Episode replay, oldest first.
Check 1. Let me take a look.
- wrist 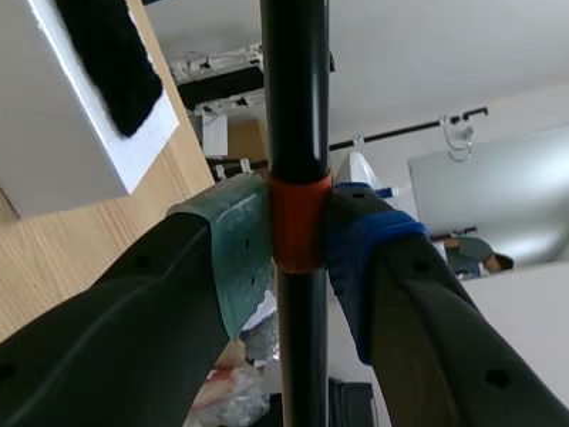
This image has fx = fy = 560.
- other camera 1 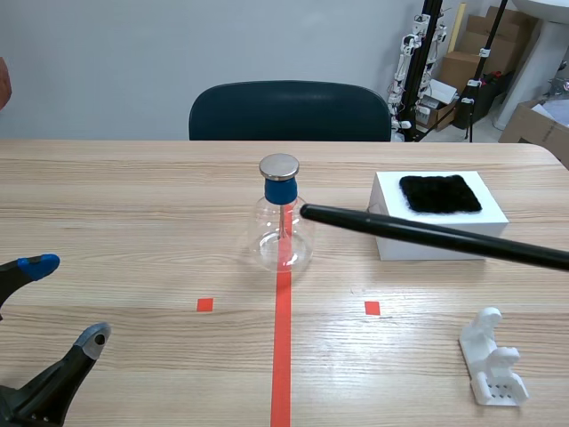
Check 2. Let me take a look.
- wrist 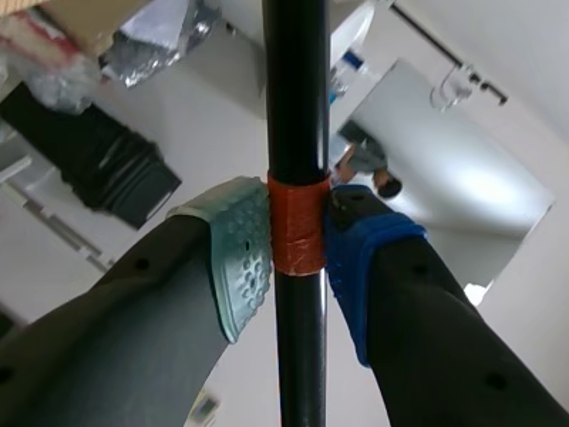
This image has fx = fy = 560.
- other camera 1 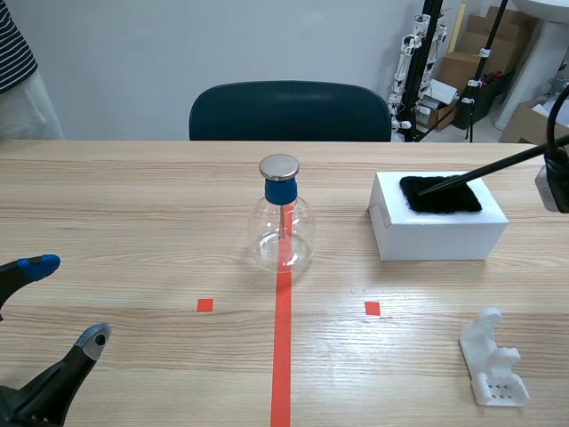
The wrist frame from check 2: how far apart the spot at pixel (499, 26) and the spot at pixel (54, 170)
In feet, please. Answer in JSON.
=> {"estimate_ft": 5.8}
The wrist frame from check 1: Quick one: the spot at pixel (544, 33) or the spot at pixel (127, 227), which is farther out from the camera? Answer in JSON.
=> {"estimate": "spot at pixel (544, 33)"}
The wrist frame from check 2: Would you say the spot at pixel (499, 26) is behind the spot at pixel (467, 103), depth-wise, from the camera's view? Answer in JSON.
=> {"estimate": false}
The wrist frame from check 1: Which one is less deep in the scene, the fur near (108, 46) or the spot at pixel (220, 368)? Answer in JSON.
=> {"estimate": "fur near (108, 46)"}
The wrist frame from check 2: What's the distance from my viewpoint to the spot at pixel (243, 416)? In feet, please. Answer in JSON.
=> {"estimate_ft": 7.5}
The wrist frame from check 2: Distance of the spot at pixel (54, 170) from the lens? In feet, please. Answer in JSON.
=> {"estimate_ft": 7.3}
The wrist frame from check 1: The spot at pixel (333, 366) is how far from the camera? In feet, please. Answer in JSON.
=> {"estimate_ft": 7.9}
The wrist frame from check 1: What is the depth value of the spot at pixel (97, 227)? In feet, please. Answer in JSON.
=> {"estimate_ft": 1.5}
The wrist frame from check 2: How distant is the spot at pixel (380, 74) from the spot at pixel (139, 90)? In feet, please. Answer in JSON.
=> {"estimate_ft": 3.1}
